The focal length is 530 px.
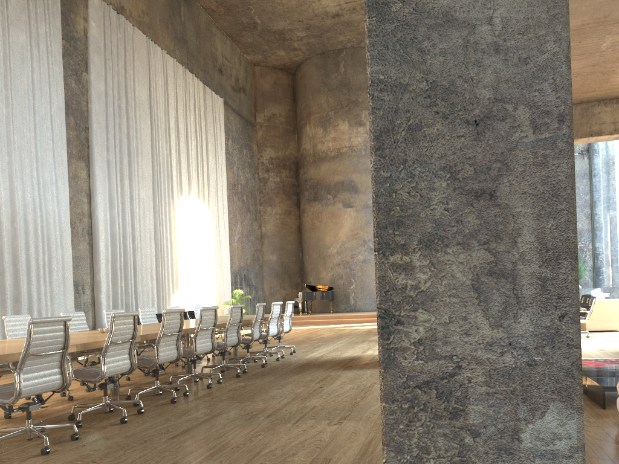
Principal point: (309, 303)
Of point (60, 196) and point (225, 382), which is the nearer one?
point (225, 382)

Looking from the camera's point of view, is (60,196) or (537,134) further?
(60,196)

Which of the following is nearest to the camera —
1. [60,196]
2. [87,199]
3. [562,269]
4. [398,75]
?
[562,269]

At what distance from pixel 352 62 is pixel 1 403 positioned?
865 inches

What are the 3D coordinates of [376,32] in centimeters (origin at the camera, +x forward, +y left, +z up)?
(126, -16, 64)

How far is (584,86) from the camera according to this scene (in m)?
7.40

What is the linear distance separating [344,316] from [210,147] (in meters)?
7.98

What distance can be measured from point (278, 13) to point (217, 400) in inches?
712

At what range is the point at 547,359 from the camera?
1179 millimetres

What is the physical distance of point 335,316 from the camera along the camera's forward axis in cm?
2070

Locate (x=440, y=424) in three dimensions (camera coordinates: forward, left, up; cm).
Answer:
(124, -31, -28)

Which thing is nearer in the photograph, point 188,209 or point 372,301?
point 188,209

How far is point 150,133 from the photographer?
15.0 metres

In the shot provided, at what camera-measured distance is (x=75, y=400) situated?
6165 mm

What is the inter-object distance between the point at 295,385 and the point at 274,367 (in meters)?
1.87

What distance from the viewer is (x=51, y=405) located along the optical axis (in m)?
5.96

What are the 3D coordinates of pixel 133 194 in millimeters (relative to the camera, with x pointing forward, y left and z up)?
(14070, 4667, 2887)

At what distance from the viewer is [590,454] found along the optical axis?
3.43 metres

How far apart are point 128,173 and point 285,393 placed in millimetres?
10163

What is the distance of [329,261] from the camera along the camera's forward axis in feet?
75.6

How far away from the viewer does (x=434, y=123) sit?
123cm

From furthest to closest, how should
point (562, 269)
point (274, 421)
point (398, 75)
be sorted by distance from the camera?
point (274, 421), point (398, 75), point (562, 269)

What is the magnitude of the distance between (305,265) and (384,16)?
913 inches
